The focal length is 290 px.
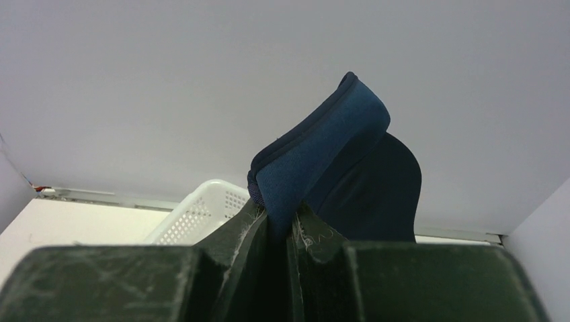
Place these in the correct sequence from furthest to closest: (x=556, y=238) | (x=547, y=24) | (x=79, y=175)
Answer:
(x=79, y=175), (x=556, y=238), (x=547, y=24)

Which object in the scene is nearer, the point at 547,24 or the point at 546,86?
the point at 547,24

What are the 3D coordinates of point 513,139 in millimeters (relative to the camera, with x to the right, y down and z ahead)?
(394, -35, 491)

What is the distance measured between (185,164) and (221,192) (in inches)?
3.84

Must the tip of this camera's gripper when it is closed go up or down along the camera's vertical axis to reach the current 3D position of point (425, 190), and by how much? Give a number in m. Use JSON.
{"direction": "down", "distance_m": 0.045}

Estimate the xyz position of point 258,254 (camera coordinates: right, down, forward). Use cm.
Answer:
(-0.8, 3.0, 9.3)

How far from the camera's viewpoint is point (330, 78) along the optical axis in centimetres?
44.8

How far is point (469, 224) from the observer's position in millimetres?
668

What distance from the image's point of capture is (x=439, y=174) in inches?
22.28

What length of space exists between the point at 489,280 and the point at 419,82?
1.521ft

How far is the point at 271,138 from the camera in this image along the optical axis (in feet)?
1.786

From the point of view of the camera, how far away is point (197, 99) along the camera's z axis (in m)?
0.501

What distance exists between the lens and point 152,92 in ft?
1.649

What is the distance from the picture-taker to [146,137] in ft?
1.900

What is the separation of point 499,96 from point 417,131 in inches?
4.93

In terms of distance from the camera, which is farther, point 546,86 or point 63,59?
point 63,59

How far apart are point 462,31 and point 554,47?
4.91 inches

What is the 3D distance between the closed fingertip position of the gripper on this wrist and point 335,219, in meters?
0.056

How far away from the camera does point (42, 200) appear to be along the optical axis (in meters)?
0.706

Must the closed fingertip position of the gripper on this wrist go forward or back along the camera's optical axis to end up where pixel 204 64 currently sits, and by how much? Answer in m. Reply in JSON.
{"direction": "forward", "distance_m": 0.306}

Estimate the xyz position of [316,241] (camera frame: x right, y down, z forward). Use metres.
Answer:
(0.010, 0.023, 0.081)

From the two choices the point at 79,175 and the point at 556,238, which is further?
the point at 79,175

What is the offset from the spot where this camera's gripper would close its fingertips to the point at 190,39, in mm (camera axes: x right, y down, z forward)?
(-133, -197, 279)

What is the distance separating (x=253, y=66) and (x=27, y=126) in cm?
50.8

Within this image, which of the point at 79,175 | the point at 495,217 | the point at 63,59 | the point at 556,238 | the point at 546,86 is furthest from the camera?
the point at 79,175

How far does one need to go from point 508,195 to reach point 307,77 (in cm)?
48.8

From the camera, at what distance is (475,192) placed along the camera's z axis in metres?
0.590
